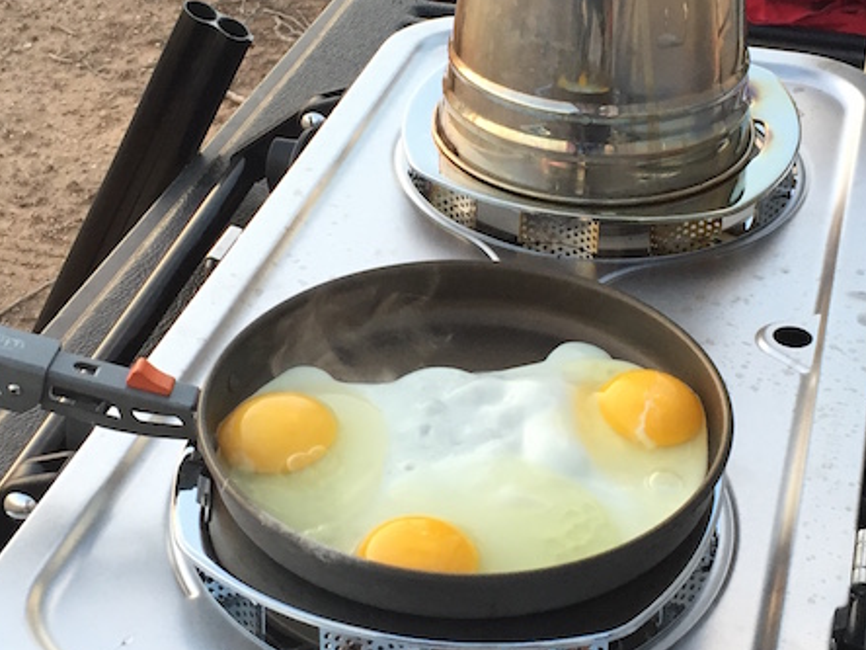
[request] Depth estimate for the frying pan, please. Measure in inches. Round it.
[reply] approximately 36 inches
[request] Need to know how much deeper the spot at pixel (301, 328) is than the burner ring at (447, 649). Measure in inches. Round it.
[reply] approximately 5 inches
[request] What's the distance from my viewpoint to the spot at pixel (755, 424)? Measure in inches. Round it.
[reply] approximately 36 inches
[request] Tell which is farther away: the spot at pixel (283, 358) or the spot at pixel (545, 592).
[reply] the spot at pixel (283, 358)
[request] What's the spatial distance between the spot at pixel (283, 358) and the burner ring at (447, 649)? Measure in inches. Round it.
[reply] approximately 7 inches
